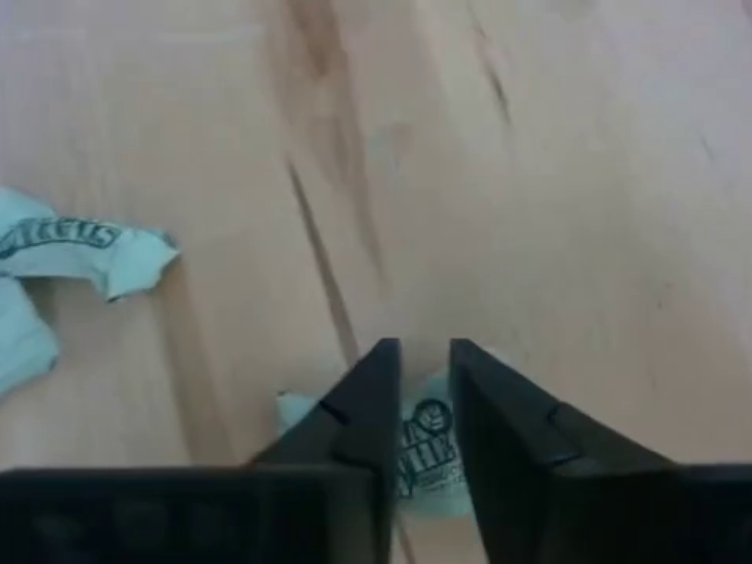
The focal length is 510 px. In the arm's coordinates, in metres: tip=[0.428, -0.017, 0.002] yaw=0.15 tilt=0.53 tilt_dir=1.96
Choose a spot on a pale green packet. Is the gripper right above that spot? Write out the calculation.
Pale green packet: at (433, 494)
Where the gripper would land: (438, 364)
Gap right in the image: about -0.001 m
Gap up in the image: about -0.029 m
Image right, in the arm's axes = (cos(yaw), sin(yaw)) = (cos(0.15), sin(0.15)) = (0.989, 0.149)
Image up, in the arm's axes = (-sin(yaw), cos(yaw)) = (-0.149, 0.989)
Move = gap right * image right + gap up * image up = -0.001 * (0.989, 0.149) + (-0.029) * (-0.149, 0.989) = (0.003, -0.029) m
New position = tip + move = (0.428, -0.017) + (0.003, -0.029) = (0.431, -0.046) m
Length of the move = sqrt(0.003^2 + (-0.029)^2) = 0.029 m
Lined up (within 0.02 m)? 0.029 >= 0.02, so no
